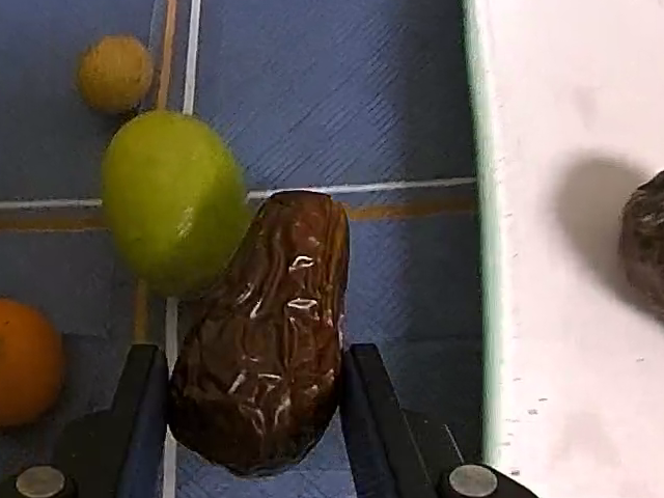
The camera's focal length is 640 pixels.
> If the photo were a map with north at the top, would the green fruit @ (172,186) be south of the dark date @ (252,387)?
No
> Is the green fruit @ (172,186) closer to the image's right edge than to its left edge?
No
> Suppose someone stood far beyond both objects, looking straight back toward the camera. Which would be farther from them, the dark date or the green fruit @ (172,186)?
The dark date
